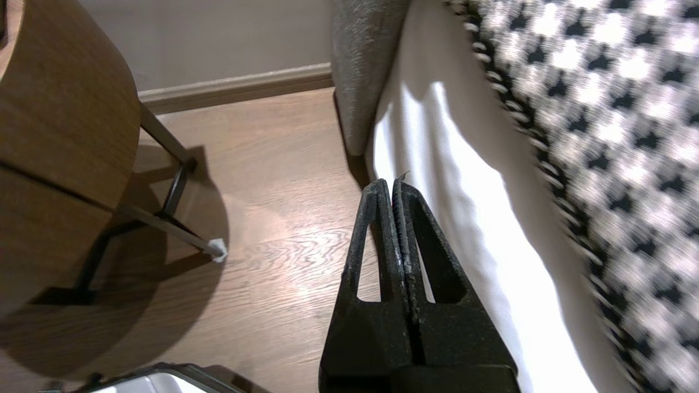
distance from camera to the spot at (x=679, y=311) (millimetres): 143
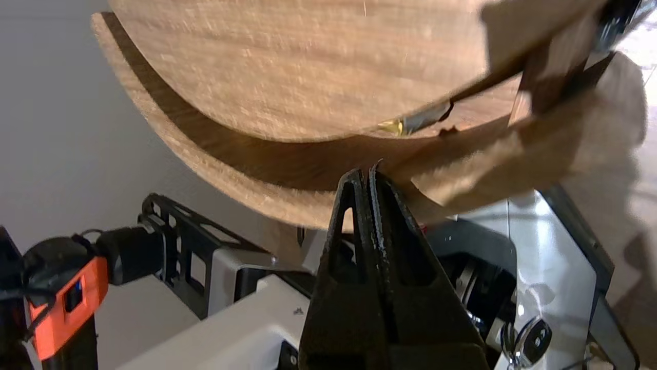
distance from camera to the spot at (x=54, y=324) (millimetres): 385
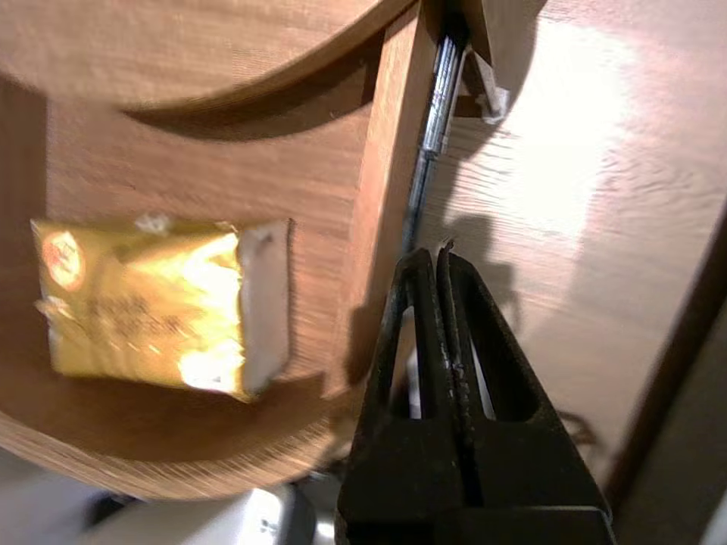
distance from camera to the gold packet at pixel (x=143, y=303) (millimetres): 281
